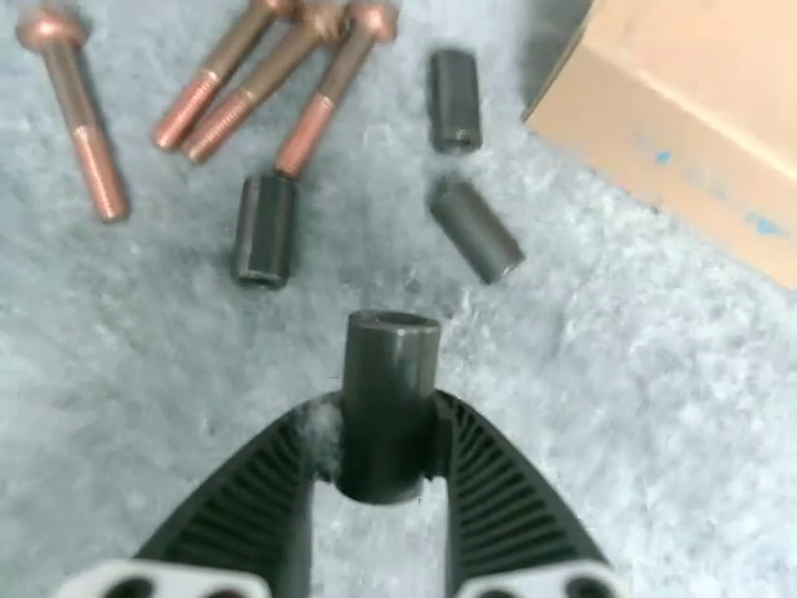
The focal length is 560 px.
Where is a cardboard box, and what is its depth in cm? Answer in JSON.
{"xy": [697, 112], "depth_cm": 16.8}
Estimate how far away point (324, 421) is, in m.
0.110
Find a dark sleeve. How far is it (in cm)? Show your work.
Location: (389, 355)
Opposite edges: (343, 404), (435, 411)
Apparent span = √((435 − 343)² + (411 − 404)²) = 92 px
True span ≈ 1.9 cm
Distance = focal length × true span ÷ apparent span = 560 × 1.9 ÷ 92 = 11.6 cm
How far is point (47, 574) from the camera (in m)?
0.158
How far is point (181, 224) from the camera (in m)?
0.186
